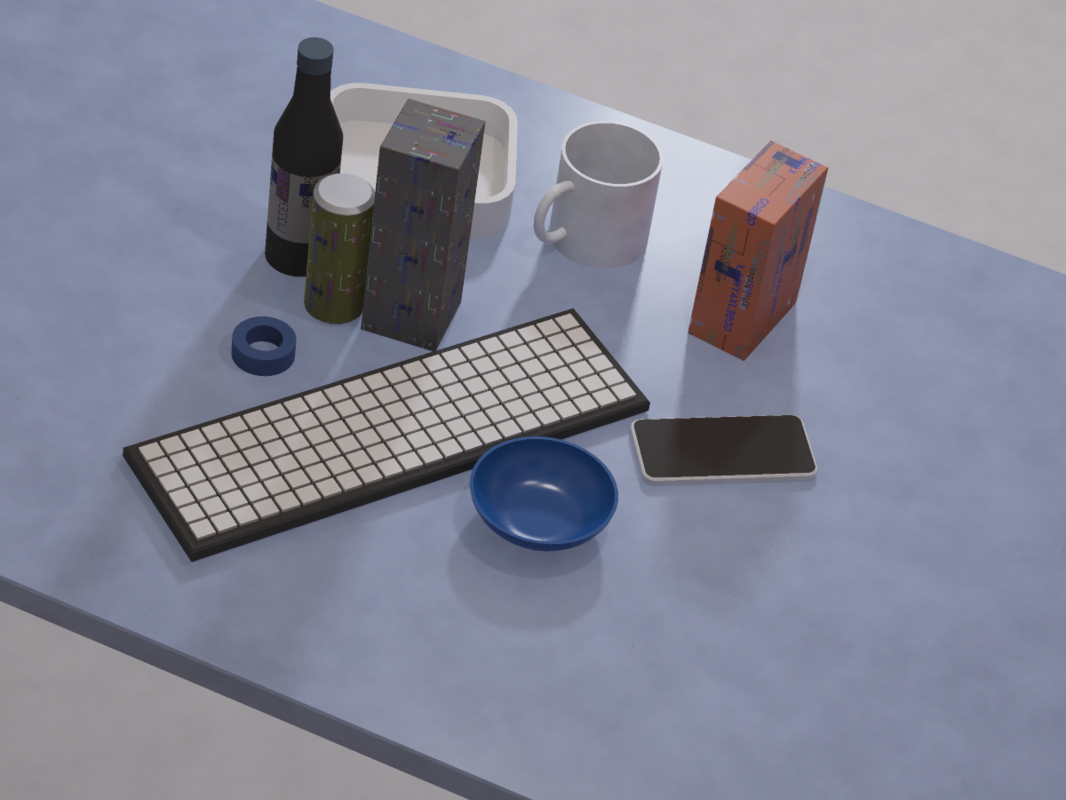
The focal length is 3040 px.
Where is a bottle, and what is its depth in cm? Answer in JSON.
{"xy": [302, 157], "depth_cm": 259.4}
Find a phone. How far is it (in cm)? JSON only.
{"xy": [722, 450], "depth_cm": 258.0}
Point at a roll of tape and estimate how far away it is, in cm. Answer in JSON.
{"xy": [261, 358], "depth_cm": 257.9}
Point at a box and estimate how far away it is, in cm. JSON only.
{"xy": [757, 250], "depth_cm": 259.3}
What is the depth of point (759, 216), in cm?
257.2
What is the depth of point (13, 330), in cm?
259.7
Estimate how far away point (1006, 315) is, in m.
2.762
